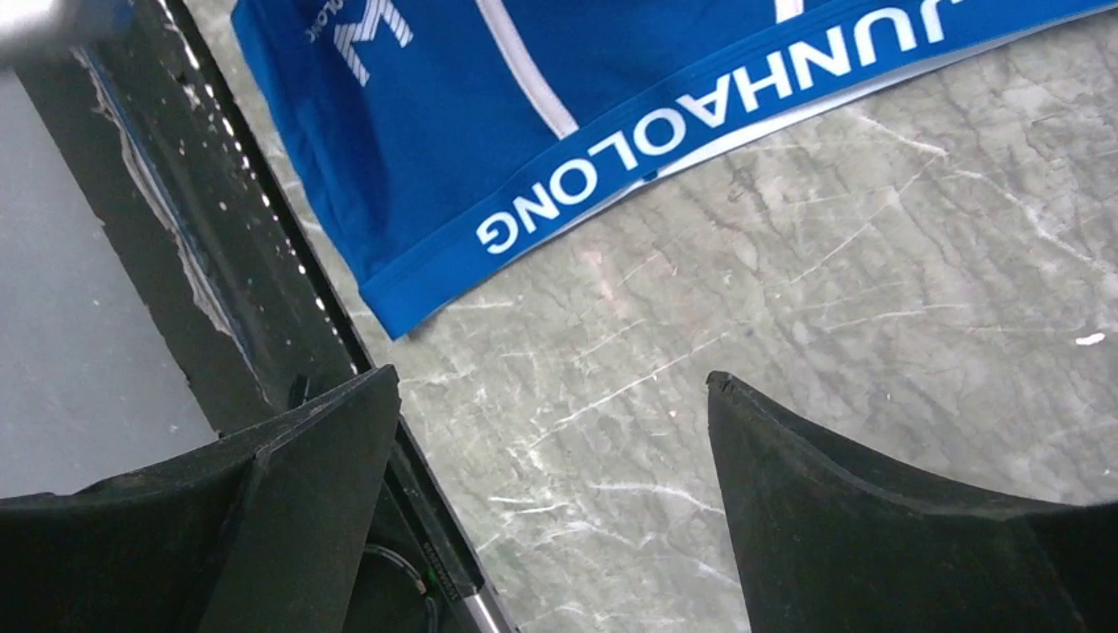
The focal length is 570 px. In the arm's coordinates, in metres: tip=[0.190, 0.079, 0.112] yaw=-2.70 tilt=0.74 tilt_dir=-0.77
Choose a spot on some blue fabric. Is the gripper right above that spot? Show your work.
Blue fabric: pixel (444, 178)
Where the gripper would land: (632, 314)
Error right in the image ≈ -0.086 m
Error up in the image ≈ 0.058 m
Image right, in the arm's axes = (cos(yaw), sin(yaw)) = (cos(-2.70), sin(-2.70)) = (-0.904, -0.427)
Image up, in the arm's axes = (-sin(yaw), cos(yaw)) = (0.427, -0.904)
Move = error right × image right + error up × image up = -0.086 × (-0.904, -0.427) + 0.058 × (0.427, -0.904) = (0.103, -0.016) m
Target = tip + move = (0.190, 0.079) + (0.103, -0.016) = (0.293, 0.063) m
Distance to move = √(0.103² + (-0.016)²) = 0.104 m
Lined up (within 0.02 m)? 0.104 ≥ 0.02, so no
